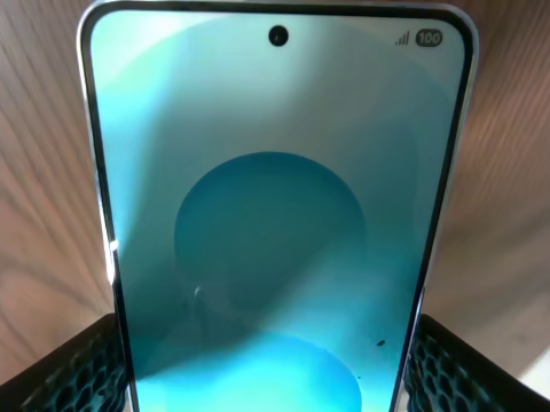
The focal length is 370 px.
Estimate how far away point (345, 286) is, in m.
0.083
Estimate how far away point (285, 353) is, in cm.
9.0
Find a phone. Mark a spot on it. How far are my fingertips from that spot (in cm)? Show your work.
Where the fingertips would meet: pixel (257, 338), depth ≈ 9.5 cm
Phone: pixel (277, 109), depth ≈ 6.8 cm
Ahead = object depth − fingertip depth = 6.8 − 9.5 = -2.7 cm
Right of the fingertips ≈ 0.4 cm
Down from the fingertips ≈ -5.2 cm
Straight-line distance = √(ahead² + right² + down²) = √((-2.7)² + 0.4² + (-5.2)²) = 5.9 cm
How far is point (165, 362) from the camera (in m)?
0.092
